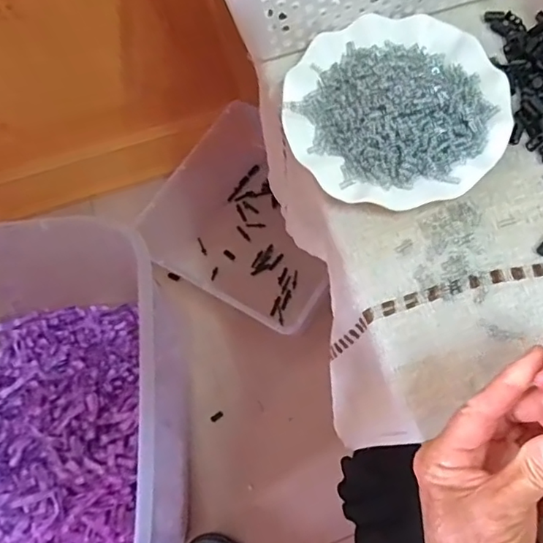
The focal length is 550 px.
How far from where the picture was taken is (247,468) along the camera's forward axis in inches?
34.24

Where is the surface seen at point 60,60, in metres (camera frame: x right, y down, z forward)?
(-0.253, -0.266, 0.788)

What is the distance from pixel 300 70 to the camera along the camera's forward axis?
47.4 cm

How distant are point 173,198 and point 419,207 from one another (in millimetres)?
604

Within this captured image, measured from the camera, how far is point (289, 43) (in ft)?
1.606

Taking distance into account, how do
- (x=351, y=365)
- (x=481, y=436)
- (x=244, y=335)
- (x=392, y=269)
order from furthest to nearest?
(x=244, y=335)
(x=351, y=365)
(x=392, y=269)
(x=481, y=436)

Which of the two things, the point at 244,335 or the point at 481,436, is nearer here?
the point at 481,436

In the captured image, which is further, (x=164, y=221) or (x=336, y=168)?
(x=164, y=221)

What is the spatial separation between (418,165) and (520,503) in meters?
0.261

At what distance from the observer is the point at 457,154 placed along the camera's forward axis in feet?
1.384

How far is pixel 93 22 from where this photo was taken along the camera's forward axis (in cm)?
75.7

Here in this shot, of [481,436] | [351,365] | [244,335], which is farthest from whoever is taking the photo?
[244,335]

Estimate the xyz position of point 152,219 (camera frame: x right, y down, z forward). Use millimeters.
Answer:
(-178, -82, 962)

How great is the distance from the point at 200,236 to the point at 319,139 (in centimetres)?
57.4

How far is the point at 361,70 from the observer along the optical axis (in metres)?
0.448

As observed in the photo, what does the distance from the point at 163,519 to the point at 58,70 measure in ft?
2.029

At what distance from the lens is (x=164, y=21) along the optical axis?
776mm

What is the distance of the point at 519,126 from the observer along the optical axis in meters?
0.438

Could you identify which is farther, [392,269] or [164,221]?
[164,221]

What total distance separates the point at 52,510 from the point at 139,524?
0.230 m

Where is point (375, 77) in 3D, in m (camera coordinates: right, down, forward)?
(0.084, -0.152, 0.430)

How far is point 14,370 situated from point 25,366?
0.015 metres

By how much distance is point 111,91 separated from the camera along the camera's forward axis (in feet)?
2.835
